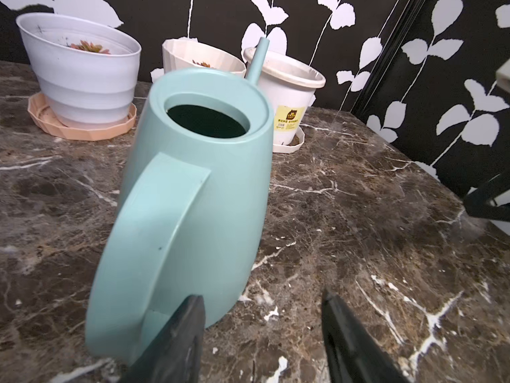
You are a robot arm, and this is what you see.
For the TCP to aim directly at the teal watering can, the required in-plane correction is three centimetres left and three centimetres up.
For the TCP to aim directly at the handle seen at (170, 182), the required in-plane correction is four centimetres left and four centimetres up.
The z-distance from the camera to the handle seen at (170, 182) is eleven centimetres.
